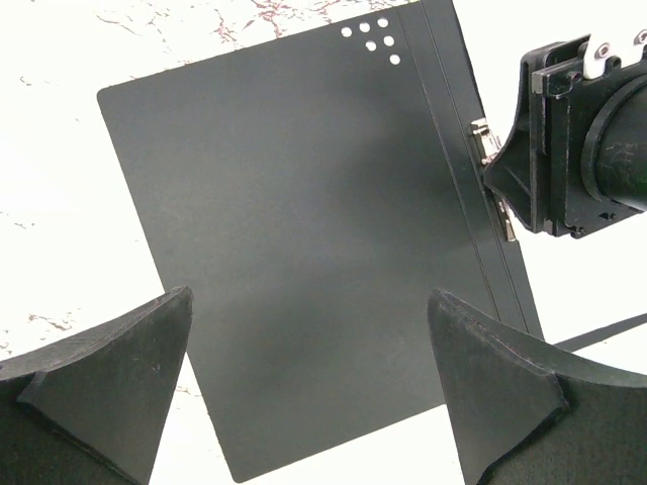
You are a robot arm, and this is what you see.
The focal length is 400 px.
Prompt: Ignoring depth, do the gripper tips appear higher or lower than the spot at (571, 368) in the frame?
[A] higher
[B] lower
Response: A

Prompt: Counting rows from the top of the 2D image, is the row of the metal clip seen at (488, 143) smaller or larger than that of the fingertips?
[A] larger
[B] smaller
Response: B

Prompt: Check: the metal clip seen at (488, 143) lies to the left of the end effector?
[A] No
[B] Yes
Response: A

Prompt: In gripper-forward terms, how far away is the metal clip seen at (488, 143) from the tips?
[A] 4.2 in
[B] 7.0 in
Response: B

